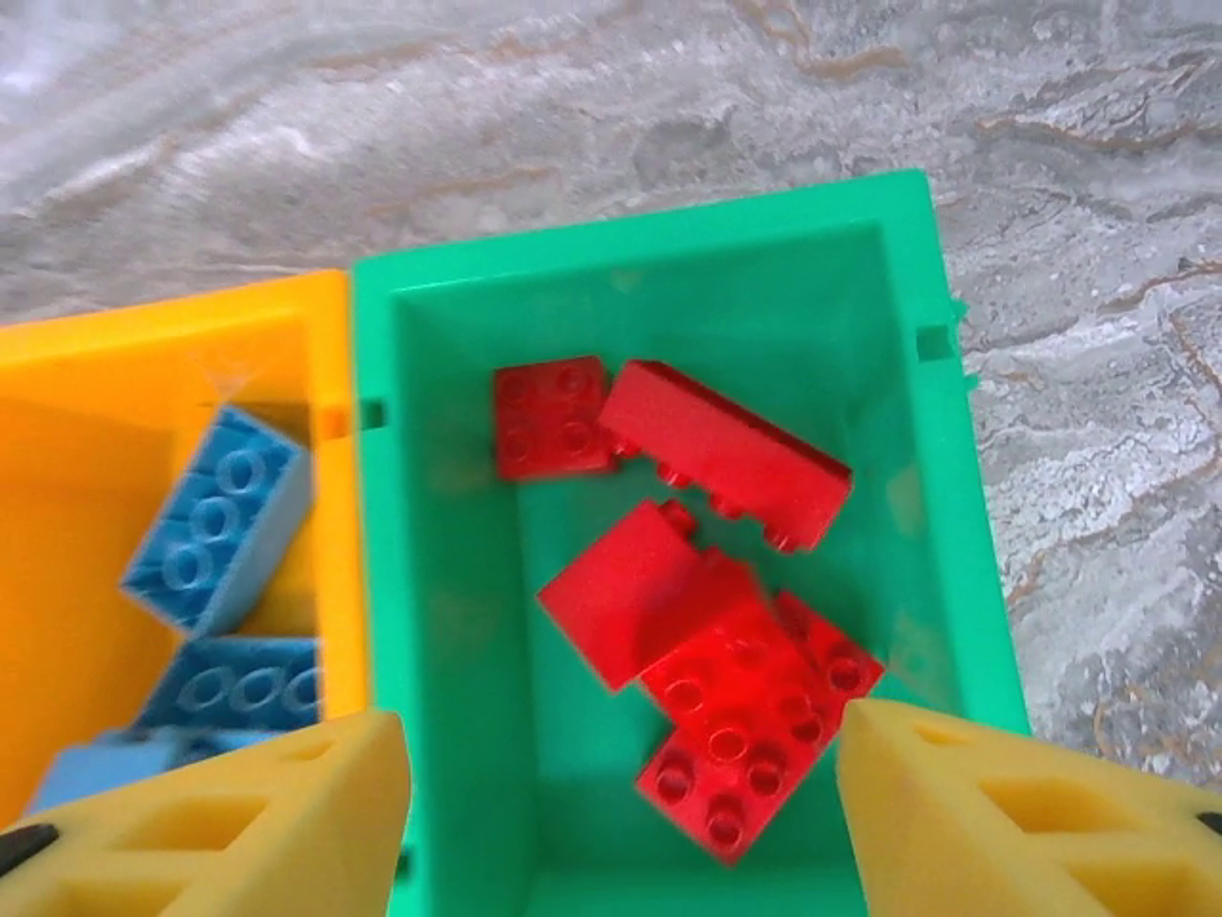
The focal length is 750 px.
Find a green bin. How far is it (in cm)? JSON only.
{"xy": [804, 300], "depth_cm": 17.1}
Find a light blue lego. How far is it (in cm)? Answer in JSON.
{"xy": [214, 545], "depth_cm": 21.9}
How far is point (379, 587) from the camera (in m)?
0.150
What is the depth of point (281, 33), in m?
0.268
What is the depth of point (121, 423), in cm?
22.5
